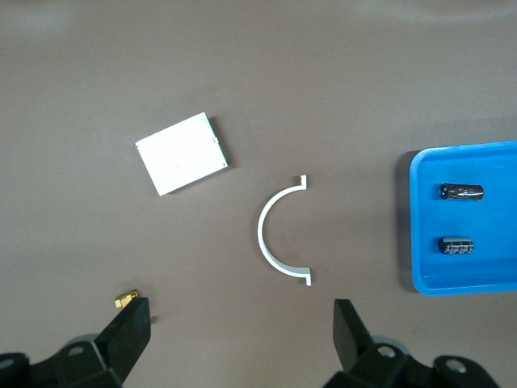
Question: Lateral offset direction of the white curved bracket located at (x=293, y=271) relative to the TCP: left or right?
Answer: From what I can see, right.

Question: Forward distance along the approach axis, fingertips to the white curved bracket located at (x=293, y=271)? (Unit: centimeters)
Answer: I'd say 39.6 centimeters.

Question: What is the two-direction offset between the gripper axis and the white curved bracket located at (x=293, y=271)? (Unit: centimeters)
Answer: Shift 6.9 centimeters right and 10.6 centimeters down.

